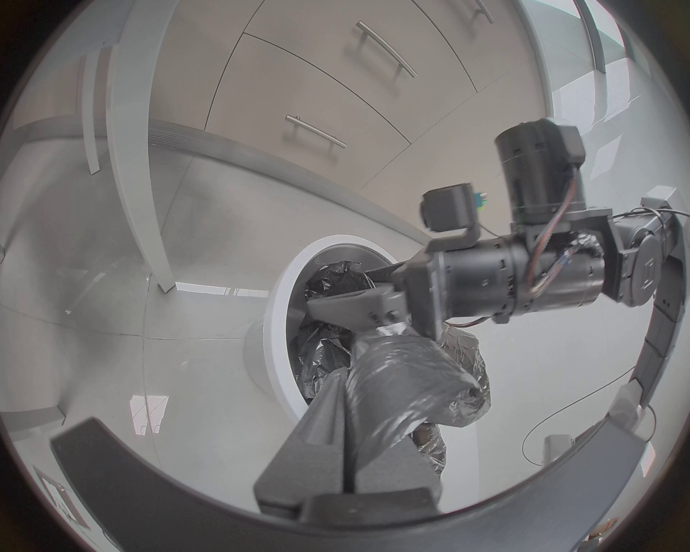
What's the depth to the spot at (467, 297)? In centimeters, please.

11 centimeters

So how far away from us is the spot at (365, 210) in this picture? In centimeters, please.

74 centimeters

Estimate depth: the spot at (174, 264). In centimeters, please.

27 centimeters

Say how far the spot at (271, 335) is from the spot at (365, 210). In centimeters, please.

71 centimeters

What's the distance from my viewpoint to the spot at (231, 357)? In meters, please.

0.29 meters

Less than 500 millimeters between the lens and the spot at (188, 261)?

Yes

